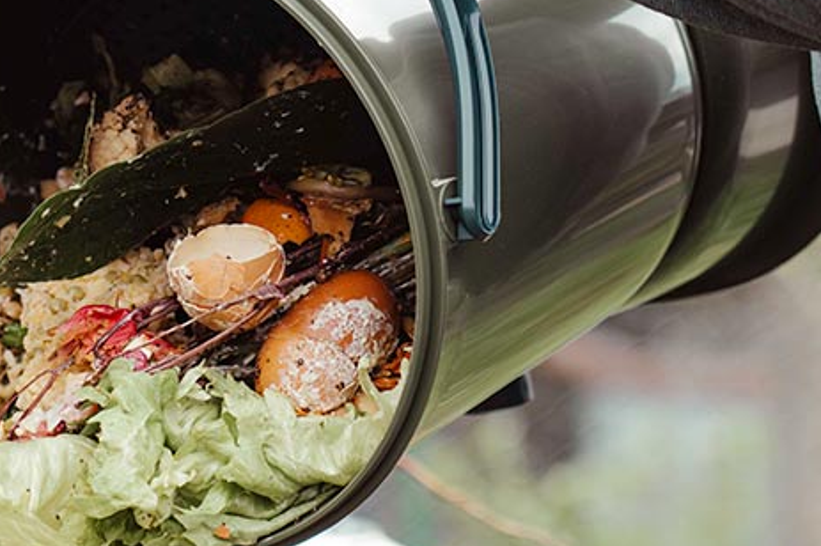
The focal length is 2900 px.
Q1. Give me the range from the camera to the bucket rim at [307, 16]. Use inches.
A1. I'd estimate 39.1 inches.

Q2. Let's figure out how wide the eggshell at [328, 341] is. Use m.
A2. That'd be about 0.037 metres.

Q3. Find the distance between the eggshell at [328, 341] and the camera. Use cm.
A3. Maybe 109.2 centimetres.

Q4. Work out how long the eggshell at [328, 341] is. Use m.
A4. Looks like 0.063 metres.

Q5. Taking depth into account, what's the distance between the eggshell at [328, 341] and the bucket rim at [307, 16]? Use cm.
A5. Just about 14.8 centimetres.

